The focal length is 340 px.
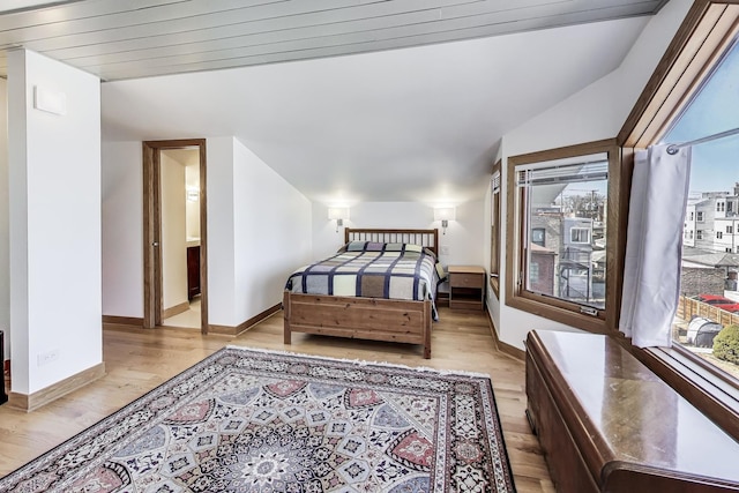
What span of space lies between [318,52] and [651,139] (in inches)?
83.9

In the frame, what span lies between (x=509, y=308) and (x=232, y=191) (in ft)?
9.76

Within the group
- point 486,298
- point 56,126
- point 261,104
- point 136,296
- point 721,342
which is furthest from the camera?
point 486,298

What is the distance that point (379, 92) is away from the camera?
2643 millimetres

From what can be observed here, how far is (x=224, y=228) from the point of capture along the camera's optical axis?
3611mm

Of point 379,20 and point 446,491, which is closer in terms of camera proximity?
point 446,491

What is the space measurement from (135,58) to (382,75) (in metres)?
1.74

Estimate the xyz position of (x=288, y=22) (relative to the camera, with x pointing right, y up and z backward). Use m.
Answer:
(-0.46, 1.27, -1.94)

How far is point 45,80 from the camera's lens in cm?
229

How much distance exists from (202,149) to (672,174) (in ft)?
12.7

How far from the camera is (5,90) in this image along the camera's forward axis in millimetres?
2623

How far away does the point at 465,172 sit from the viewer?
13.3ft

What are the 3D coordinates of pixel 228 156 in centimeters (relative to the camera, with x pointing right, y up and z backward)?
(-148, 94, -357)

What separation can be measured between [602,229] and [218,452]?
9.04ft

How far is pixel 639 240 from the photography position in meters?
1.97

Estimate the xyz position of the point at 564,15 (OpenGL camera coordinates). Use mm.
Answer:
(1052, 1249, -1848)

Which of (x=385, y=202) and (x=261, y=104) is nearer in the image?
(x=261, y=104)

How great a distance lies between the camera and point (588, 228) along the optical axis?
2.51 meters

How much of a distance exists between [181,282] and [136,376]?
216cm

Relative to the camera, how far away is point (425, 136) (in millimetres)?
3250

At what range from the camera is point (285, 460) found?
5.64 feet

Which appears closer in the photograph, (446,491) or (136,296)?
(446,491)

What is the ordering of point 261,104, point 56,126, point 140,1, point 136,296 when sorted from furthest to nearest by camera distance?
point 136,296 → point 261,104 → point 56,126 → point 140,1
